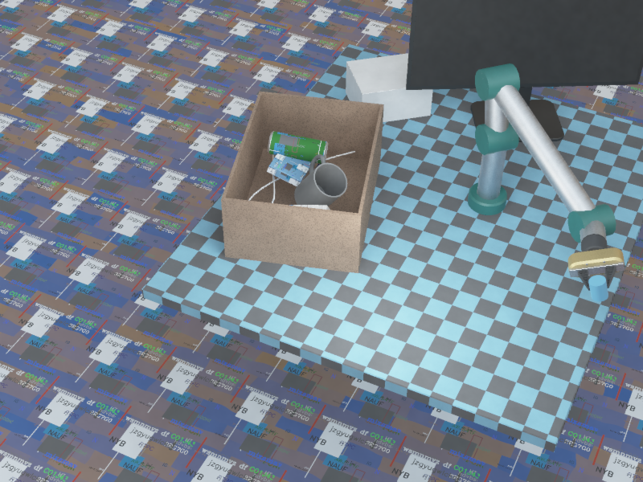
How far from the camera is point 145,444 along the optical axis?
289.6cm

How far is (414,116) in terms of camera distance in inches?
109.21

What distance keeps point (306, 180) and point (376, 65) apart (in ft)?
1.827

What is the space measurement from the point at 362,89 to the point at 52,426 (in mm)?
1246

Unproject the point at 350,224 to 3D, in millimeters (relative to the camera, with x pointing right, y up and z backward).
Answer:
(62, 35, -2264)

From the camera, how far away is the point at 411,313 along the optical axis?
2.274 metres

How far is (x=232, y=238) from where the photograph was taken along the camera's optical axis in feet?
7.706

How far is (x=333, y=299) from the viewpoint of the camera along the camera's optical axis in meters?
2.302

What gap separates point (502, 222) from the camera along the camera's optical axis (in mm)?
2486

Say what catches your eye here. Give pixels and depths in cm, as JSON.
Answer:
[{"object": "mug", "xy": [325, 181], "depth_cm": 241.5}, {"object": "box", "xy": [387, 87], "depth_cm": 270.5}]

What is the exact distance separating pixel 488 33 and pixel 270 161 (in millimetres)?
609

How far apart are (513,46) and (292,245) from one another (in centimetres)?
76.3

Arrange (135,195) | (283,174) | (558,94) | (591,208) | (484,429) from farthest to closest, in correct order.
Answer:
(558,94) → (135,195) → (484,429) → (283,174) → (591,208)

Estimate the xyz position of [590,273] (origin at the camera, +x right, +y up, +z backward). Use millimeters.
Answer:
(540, -65, -2155)

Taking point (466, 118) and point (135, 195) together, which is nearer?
point (466, 118)

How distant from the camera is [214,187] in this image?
12.062 feet

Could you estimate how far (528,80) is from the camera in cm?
267.4

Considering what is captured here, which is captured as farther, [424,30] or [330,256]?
[424,30]
